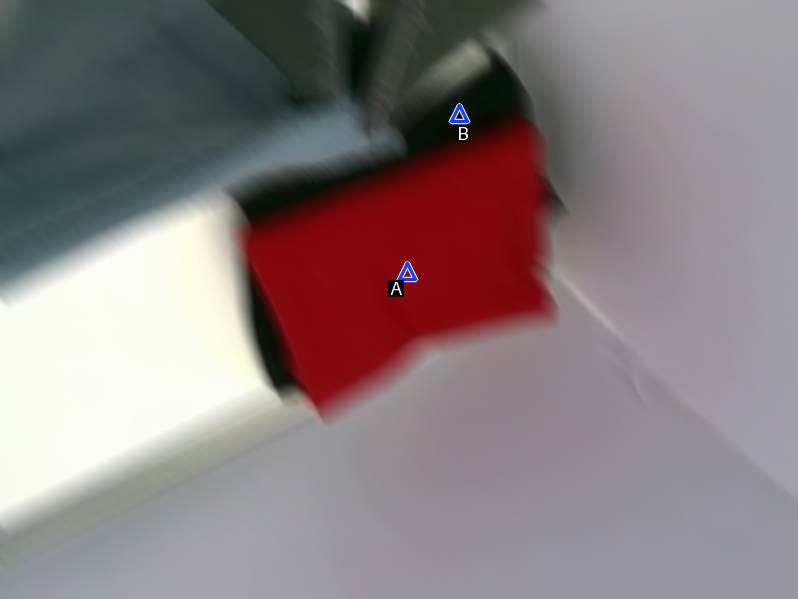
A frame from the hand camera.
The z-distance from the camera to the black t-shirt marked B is 63.6 centimetres.
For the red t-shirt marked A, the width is 25.9 centimetres.
